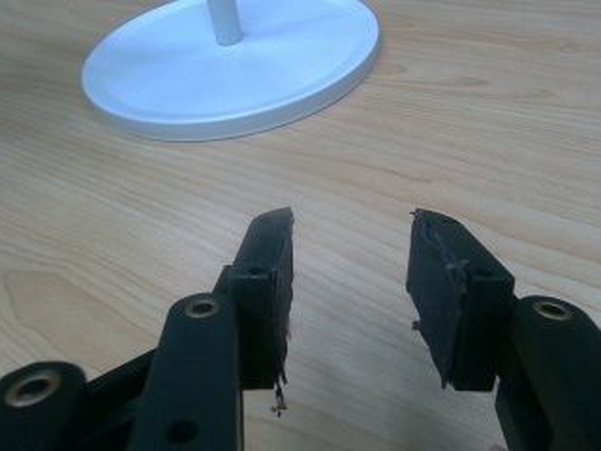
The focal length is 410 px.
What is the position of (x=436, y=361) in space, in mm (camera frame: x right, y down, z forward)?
(28, 28, 83)

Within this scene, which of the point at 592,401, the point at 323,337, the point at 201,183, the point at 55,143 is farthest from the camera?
the point at 55,143

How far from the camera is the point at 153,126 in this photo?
233 mm

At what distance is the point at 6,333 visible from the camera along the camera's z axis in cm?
16.3

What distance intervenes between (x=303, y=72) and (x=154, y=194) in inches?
4.60

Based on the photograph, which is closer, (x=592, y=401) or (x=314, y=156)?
(x=592, y=401)

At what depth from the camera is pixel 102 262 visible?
181mm

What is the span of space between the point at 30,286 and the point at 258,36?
0.22 m

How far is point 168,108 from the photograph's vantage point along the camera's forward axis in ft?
0.79

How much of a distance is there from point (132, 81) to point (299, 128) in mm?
123

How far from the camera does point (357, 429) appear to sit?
0.406 ft

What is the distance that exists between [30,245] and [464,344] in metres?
0.20

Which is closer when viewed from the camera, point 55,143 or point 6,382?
point 6,382

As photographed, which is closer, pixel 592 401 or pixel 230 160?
pixel 592 401

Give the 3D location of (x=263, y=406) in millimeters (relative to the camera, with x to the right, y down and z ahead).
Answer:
(-12, 59, 132)

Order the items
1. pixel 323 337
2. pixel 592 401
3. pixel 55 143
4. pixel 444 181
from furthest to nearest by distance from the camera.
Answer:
pixel 55 143 → pixel 444 181 → pixel 323 337 → pixel 592 401

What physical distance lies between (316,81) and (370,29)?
7.3 cm

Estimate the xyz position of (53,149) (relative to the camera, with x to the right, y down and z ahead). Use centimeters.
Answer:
(-14.7, -4.5, 24.6)

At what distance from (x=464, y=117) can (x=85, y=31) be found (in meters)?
0.33

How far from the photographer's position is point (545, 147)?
0.20 m

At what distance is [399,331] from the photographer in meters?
0.14

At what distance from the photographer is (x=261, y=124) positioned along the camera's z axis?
229 millimetres

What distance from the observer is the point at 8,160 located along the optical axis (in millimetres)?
243
